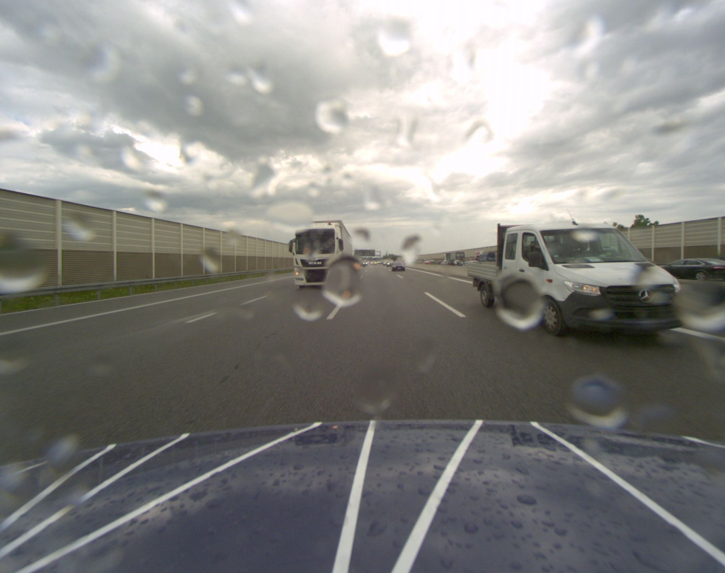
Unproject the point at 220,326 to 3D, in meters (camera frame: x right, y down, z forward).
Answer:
(-3.75, 1.03, 8.66)

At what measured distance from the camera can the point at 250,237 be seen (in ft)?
158

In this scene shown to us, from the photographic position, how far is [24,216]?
1772 centimetres

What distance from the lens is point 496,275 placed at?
8458 millimetres

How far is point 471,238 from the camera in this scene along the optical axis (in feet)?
35.6

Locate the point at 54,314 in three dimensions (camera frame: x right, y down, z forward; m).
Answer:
(-11.04, 0.95, 11.87)

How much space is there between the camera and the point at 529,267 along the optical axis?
8.21 meters

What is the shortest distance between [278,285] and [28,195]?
14.1 m

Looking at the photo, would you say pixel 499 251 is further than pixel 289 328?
Yes

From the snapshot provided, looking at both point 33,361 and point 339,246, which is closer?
point 33,361

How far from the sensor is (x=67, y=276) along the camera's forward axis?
794 inches

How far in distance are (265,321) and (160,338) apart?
2491 millimetres

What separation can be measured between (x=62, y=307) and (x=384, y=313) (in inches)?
571

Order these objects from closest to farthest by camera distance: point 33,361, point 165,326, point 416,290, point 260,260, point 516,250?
1. point 33,361
2. point 165,326
3. point 516,250
4. point 416,290
5. point 260,260

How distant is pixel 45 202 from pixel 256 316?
18.4 metres

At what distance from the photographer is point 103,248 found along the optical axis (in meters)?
22.7

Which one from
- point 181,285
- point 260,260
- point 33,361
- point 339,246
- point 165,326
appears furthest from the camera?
point 260,260

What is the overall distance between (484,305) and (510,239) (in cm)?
243

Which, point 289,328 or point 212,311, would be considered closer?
point 289,328

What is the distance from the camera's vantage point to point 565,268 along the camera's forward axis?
8.05 metres

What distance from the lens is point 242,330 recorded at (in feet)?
26.4

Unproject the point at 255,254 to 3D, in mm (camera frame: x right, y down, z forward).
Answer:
(-16770, -5322, 50498)

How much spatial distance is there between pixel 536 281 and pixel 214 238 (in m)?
37.5
